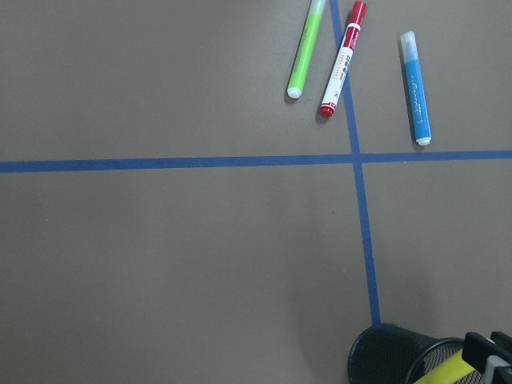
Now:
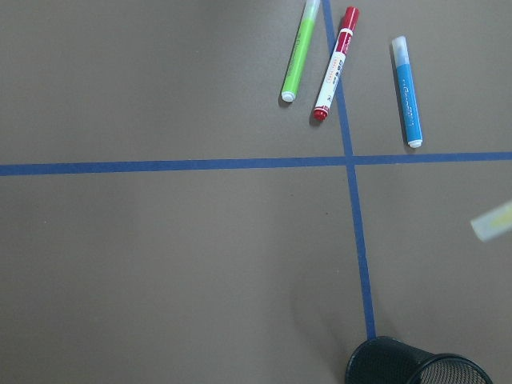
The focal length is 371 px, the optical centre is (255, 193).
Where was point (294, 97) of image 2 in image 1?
[300, 93]
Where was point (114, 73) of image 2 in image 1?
[117, 68]
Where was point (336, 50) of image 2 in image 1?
[343, 46]
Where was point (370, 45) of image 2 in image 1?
[378, 40]
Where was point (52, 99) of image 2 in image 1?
[53, 95]
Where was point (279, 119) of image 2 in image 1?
[285, 116]
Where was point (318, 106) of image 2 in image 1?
[324, 102]
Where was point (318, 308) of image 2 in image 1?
[323, 308]
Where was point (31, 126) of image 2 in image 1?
[32, 122]
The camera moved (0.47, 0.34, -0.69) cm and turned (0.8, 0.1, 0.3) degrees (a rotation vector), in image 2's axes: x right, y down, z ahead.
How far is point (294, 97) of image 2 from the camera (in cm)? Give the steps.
In image 1: (300, 93)
Lens distortion: small
With the camera's turn undone = (300, 93) rotated by (-0.8, -0.1, -0.3) degrees = (299, 98)
Parallax in x = 299 - 294 = 5 px, too small to triangulate
Estimated depth ≈ 39.7 cm
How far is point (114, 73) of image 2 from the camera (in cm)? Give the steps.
In image 1: (117, 68)
Lens distortion: small
With the camera's turn undone = (117, 68) rotated by (-0.8, -0.1, -0.3) degrees = (116, 74)
Parallax in x = 116 - 114 = 2 px, too small to triangulate
Estimated depth ≈ 37.0 cm
